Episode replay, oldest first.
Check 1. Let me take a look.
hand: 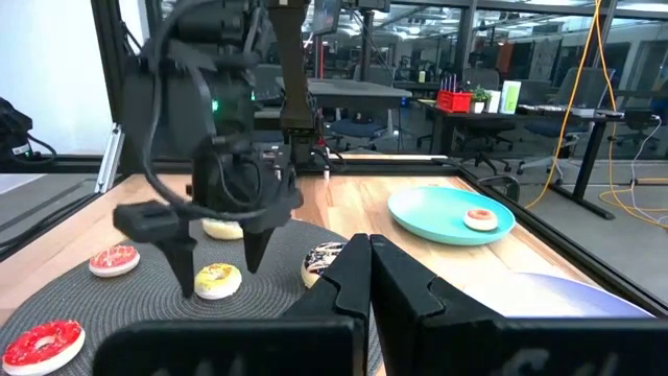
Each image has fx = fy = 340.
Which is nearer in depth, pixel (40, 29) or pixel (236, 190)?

pixel (236, 190)

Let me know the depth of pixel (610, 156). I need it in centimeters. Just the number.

342.2

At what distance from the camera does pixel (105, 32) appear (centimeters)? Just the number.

64.6

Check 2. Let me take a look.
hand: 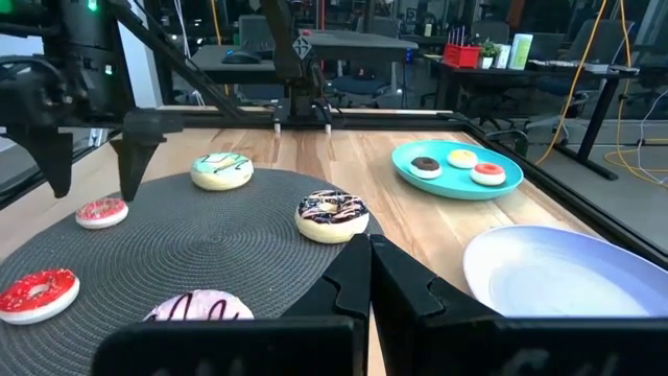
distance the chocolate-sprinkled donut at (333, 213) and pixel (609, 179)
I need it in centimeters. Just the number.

290.7

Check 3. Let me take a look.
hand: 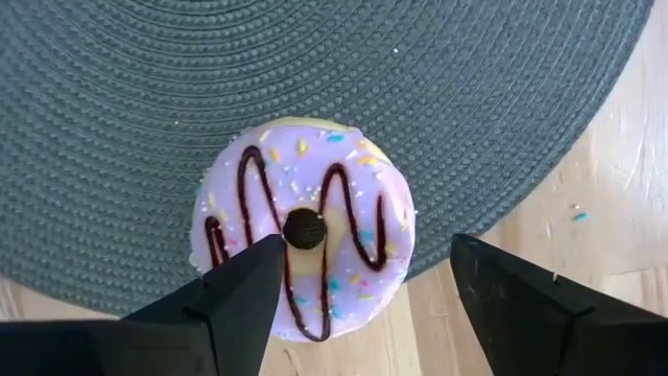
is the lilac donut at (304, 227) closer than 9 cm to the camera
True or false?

False.

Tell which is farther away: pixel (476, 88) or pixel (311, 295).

pixel (476, 88)

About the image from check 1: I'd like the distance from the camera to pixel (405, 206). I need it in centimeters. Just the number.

60.5

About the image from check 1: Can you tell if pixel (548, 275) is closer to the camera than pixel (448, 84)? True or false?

True.

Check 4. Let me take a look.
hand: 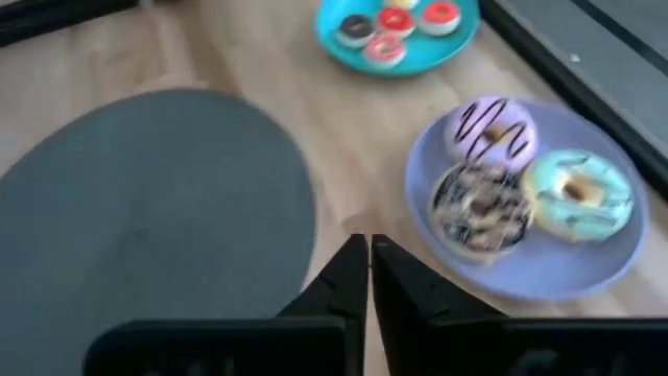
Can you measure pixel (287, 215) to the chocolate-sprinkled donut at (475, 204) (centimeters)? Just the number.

17.5

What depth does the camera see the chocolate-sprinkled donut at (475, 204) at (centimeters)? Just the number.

28.0

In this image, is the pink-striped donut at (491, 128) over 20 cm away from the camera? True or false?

True.

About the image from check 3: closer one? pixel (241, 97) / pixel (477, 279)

pixel (477, 279)

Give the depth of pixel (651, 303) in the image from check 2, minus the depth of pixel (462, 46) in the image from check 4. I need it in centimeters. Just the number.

-9.5

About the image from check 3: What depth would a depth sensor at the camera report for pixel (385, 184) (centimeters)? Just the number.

12.2

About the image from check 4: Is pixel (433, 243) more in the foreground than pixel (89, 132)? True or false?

True.

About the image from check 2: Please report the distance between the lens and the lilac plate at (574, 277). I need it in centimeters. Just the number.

34.2

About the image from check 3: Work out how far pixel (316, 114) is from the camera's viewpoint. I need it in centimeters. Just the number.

15.0

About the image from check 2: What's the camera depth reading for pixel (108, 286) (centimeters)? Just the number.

30.8

